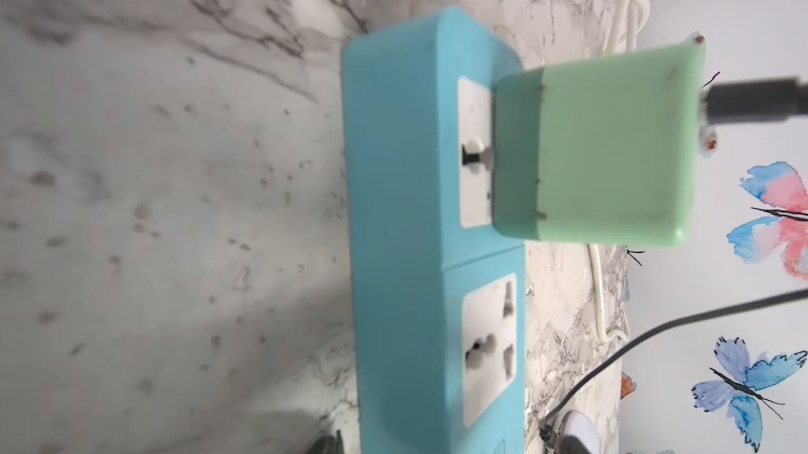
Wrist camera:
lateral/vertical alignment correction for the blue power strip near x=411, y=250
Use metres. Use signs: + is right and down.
(-0.007, -0.047)
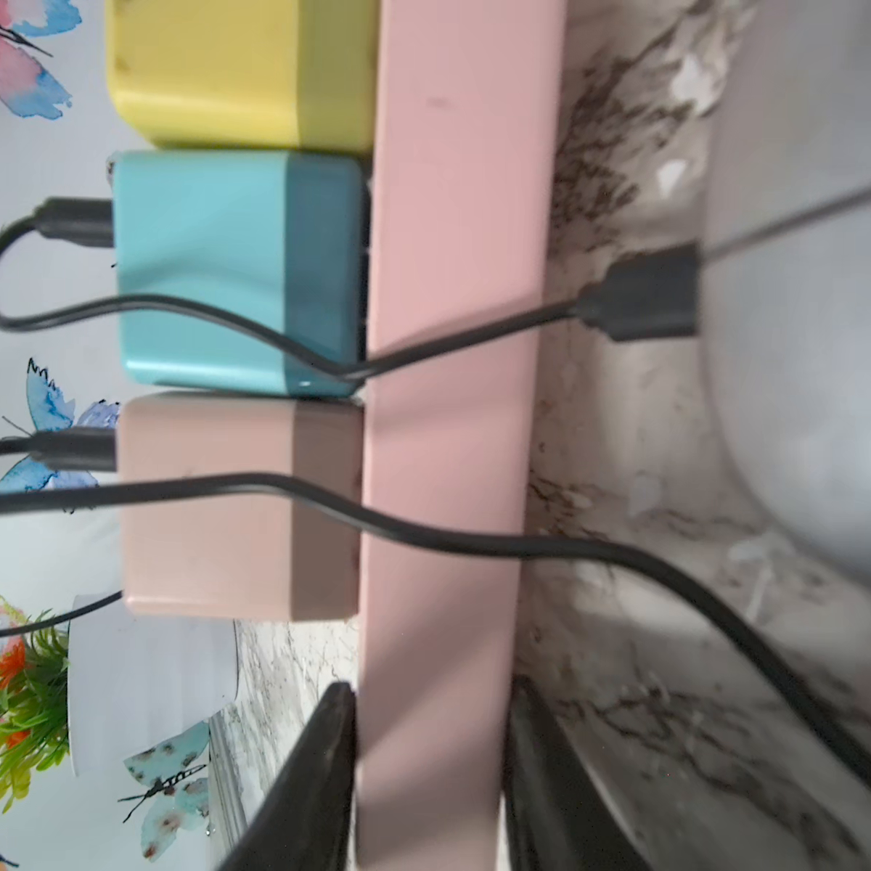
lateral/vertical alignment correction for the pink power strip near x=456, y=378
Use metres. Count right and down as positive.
(0.005, -0.061)
